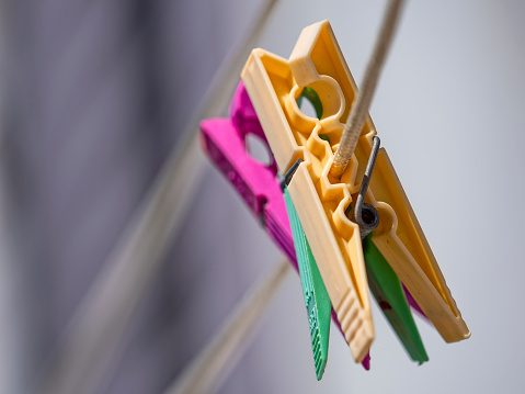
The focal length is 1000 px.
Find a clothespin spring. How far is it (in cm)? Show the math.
Location: (361, 206)
Edges: (362, 238), (375, 136)
Apparent size = sqrt((375 - 362)^2 + (238 - 136)^2) = 103 px
Actual size ≈ 2.1 cm
Distance from the camera = focal length * actual size / apparent size = 1000 * 2.1 / 103 = 20.4 cm
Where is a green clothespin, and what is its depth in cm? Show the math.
Location: (310, 291)
Edges: (286, 188), (321, 376)
Apparent size = sqrt((321 - 286)^2 + (376 - 188)^2) = 191 px
Actual size ≈ 4.0 cm
Distance from the camera = focal length * actual size / apparent size = 1000 * 4.0 / 191 = 20.9 cm
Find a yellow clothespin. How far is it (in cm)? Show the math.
Location: (337, 195)
Edges: (264, 51), (448, 340)
Apparent size = sqrt((448 - 264)^2 + (340 - 51)^2) = 343 px
Actual size ≈ 7.4 cm
Distance from the camera = focal length * actual size / apparent size = 1000 * 7.4 / 343 = 21.6 cm
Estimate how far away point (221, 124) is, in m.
0.28
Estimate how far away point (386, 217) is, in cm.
21.3
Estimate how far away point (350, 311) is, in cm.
19.1
